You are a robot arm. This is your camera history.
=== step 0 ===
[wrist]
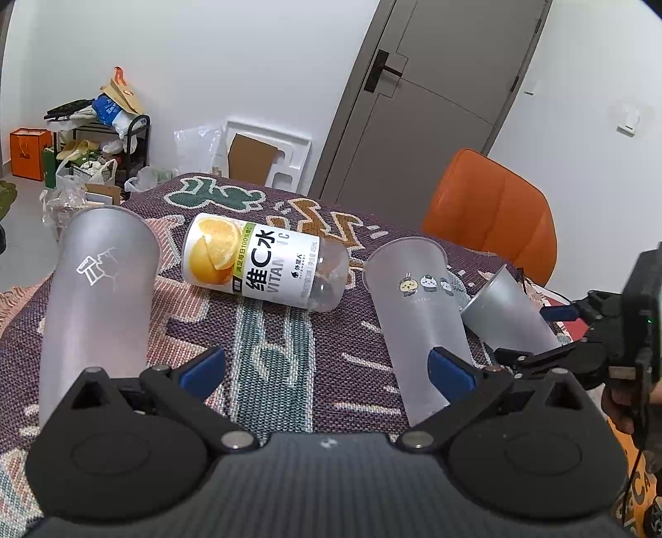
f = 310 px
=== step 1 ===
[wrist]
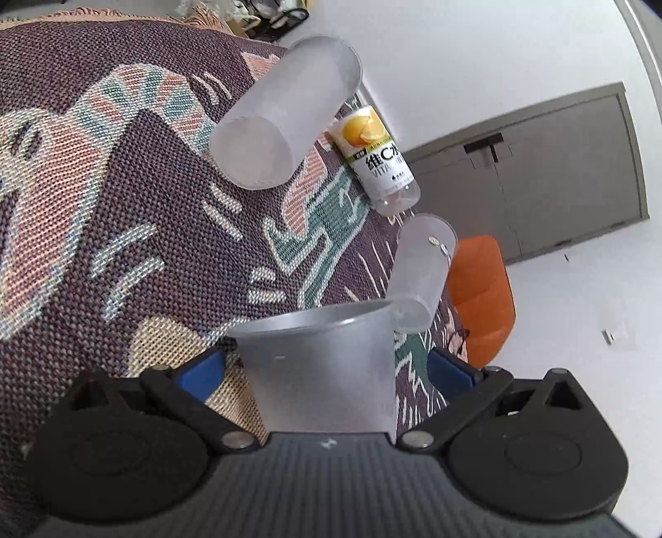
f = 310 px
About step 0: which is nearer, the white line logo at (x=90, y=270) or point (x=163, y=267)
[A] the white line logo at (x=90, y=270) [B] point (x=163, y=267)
A
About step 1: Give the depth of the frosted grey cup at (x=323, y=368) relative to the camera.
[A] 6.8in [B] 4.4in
B
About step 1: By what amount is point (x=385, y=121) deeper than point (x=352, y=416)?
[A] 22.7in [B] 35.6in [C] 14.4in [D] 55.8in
D
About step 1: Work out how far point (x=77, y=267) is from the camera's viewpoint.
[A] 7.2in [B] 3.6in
B
